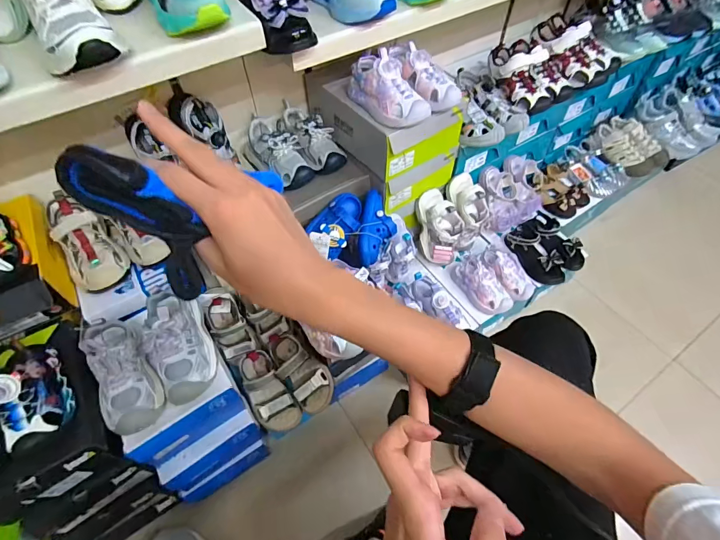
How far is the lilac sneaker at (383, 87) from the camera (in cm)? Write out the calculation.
Edge pixels: (360, 58), (408, 127)
Physical size parallel to the image plane ≈ 16.9 cm
Size in the image = sqrt((408 - 360)^2 + (127 - 58)^2) = 84 px
Focal length ≈ 380 px
Depth = focal length * physical size / size in the image = 380 * 16.9 / 84 = 76.5 cm
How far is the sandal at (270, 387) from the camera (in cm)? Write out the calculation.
Edge pixels: (245, 354), (291, 429)
Physical size parallel to the image plane ≈ 17.6 cm
Size in the image = sqrt((291 - 245)^2 + (429 - 354)^2) = 88 px
Depth = focal length * physical size / size in the image = 380 * 17.6 / 88 = 76.0 cm
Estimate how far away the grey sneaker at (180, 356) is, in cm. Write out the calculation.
Edge pixels: (153, 295), (196, 398)
Physical size parallel to the image plane ≈ 18.8 cm
Size in the image = sqrt((196 - 153)^2 + (398 - 295)^2) = 112 px
Depth = focal length * physical size / size in the image = 380 * 18.8 / 112 = 63.8 cm
